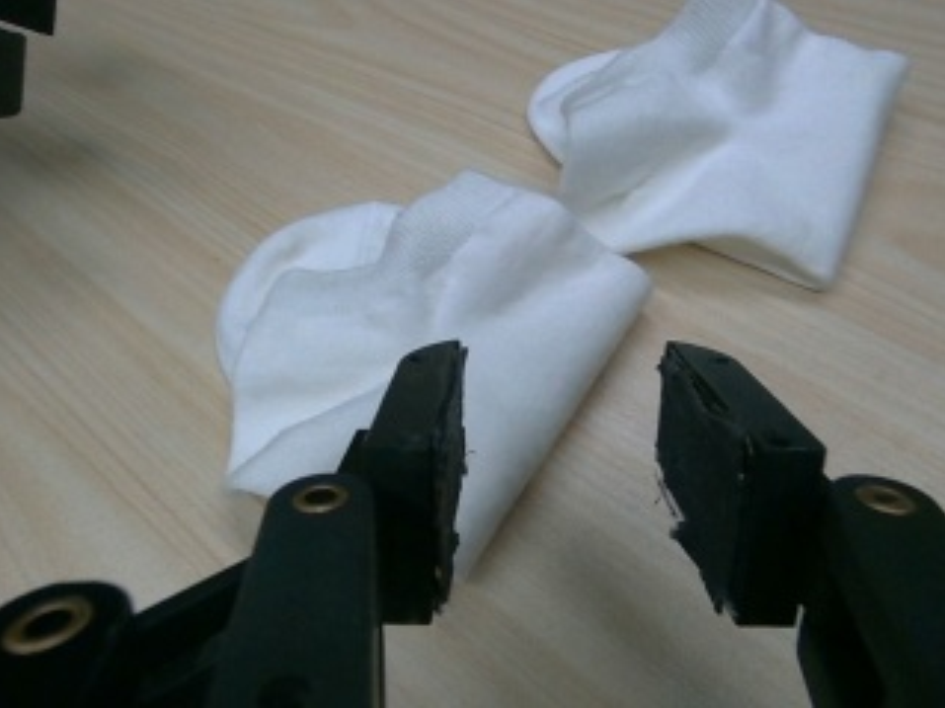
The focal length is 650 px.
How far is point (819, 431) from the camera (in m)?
0.140
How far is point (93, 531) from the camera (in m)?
0.142
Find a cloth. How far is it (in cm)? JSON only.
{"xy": [709, 128], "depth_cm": 16.9}
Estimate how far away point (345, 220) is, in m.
0.185
